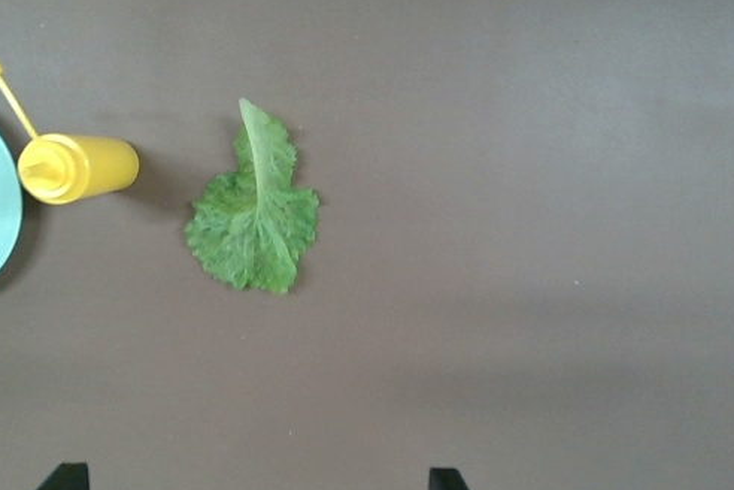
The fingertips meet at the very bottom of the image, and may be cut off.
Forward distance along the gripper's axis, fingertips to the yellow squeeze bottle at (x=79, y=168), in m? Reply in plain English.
Ignoring sideways offset, the yellow squeeze bottle at (x=79, y=168) is ahead of the fingertips along the gripper's pointing direction by 0.244 meters.
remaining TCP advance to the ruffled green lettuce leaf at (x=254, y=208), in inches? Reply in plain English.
To be level with the ruffled green lettuce leaf at (x=254, y=208), the gripper must still advance 14.4 inches.
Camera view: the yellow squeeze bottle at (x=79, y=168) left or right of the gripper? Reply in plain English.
To bring the tool in line with the yellow squeeze bottle at (x=79, y=168), nudge it left.
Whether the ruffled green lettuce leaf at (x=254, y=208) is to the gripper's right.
no
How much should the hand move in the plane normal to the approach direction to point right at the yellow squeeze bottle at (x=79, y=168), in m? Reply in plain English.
Aligning the claw with the yellow squeeze bottle at (x=79, y=168) in the gripper's own frame takes 0.139 meters left and 0.102 meters up.
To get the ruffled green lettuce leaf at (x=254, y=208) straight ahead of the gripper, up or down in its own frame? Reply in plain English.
To aim directly at the ruffled green lettuce leaf at (x=254, y=208), the end effector must shift, in its own frame, up.
